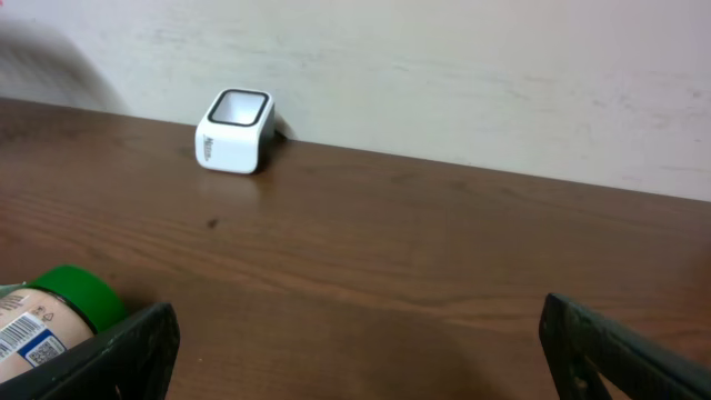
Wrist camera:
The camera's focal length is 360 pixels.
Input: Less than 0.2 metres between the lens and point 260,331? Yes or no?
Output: No.
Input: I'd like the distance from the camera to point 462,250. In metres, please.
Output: 0.400
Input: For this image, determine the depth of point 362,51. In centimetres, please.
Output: 53.9
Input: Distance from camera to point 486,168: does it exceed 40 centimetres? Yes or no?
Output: Yes.
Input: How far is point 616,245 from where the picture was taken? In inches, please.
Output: 17.3
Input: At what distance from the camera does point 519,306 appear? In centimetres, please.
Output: 33.5
